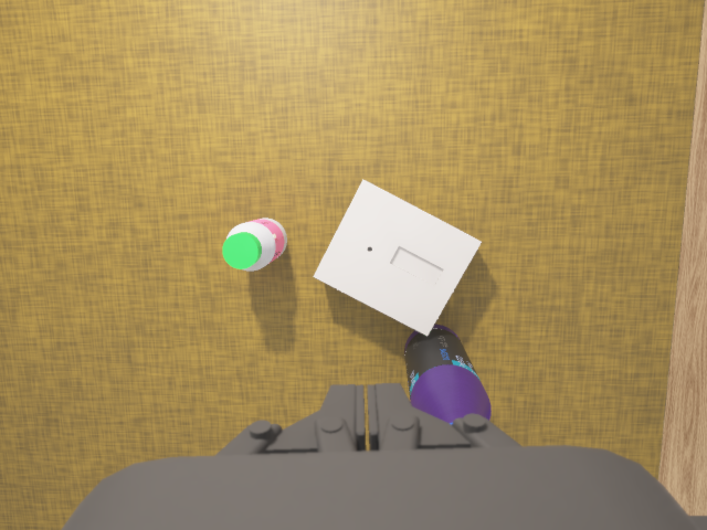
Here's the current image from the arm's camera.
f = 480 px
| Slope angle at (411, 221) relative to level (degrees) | 0 |
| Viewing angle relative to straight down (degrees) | 10 |
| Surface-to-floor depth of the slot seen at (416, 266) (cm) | 0.4 |
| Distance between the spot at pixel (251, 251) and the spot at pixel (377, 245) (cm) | 11.0 |
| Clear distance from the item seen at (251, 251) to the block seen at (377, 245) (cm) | 4.0 |
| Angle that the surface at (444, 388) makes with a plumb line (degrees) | 24 |
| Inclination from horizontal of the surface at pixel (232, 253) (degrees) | 0 |
